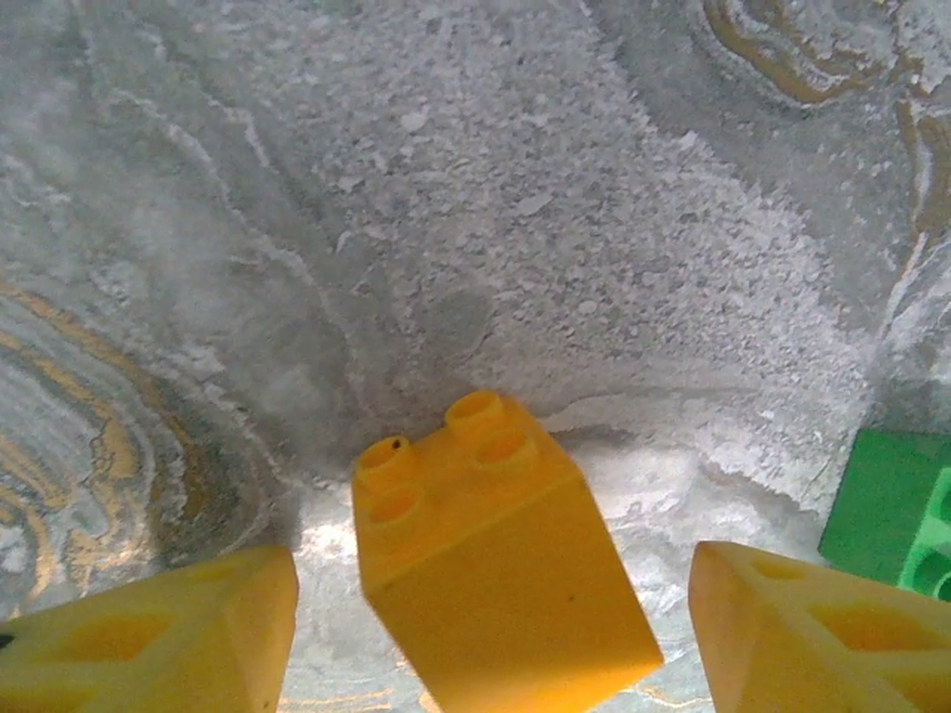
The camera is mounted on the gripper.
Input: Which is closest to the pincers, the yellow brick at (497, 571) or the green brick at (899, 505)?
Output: The yellow brick.
